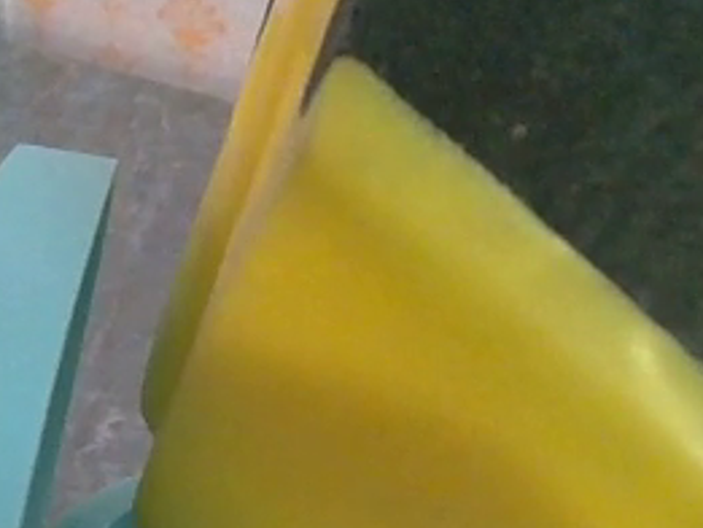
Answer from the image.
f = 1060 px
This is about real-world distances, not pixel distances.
Input: Report the point-to-point distance between the spot at 216,443 and the spot at 628,507.
Output: approximately 2.2 cm
Input: Order the spot at 626,39 and the spot at 127,300 by distance to the camera: which is closest?
Output: the spot at 626,39
Input: From where the camera stands, is the spot at 39,181 or the spot at 628,507 closer?
Output: the spot at 628,507
Input: So how far away from us is the spot at 545,109 in this picture?
Output: approximately 4.6 cm
Input: The spot at 127,300 to the spot at 71,448, how far?
Output: approximately 12.2 cm
Input: In this picture, how far from the camera is the spot at 71,448?
Output: approximately 47.3 cm
Input: What is the distance between the spot at 545,109 and the spot at 626,39, measured point to point?
Output: approximately 0.4 cm
Input: the depth at the spot at 216,443?
Output: approximately 6.0 cm
